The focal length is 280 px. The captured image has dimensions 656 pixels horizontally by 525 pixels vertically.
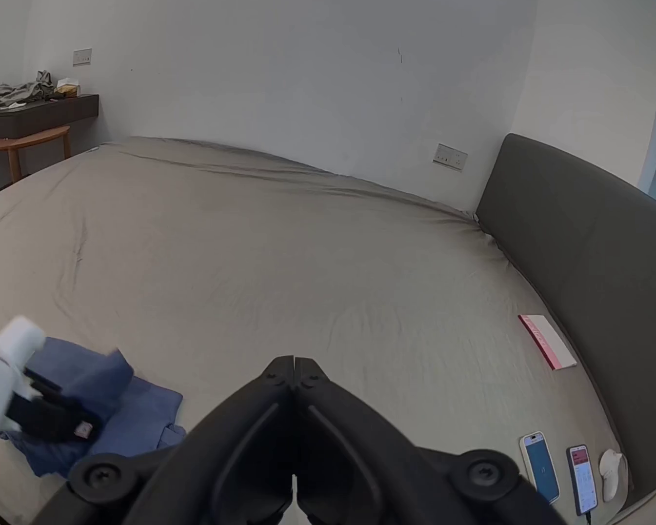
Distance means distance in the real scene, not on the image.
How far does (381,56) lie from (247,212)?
96.2cm

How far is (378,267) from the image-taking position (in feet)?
2.373

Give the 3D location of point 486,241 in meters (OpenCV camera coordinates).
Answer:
(0.731, -0.086, 1.160)

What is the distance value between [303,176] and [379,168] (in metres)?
0.417

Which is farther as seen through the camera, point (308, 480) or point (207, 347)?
point (207, 347)

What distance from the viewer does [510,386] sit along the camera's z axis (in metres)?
0.482

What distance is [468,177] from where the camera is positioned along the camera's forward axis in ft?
4.376

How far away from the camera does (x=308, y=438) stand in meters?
0.081

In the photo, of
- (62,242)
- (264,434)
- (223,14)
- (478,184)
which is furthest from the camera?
(478,184)

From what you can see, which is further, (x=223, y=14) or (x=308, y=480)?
(x=223, y=14)

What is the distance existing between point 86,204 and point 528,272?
153.6cm

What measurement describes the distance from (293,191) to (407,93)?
0.740m

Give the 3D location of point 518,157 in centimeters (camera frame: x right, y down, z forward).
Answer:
(91.3, -46.5, 106.5)

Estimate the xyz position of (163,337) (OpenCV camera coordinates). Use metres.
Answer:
(-0.252, 0.122, 0.372)

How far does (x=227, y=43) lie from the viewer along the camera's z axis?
977 millimetres

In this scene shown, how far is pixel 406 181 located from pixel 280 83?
2.578ft

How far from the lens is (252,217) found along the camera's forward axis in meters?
0.758

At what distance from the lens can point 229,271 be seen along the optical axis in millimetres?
549

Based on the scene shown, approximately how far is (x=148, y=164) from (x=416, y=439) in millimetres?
1198

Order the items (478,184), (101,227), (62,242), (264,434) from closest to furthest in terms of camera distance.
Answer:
(264,434) → (62,242) → (101,227) → (478,184)

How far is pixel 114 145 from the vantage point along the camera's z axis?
1014 mm

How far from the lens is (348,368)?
43.9 cm

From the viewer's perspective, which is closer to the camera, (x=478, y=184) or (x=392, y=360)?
(x=392, y=360)
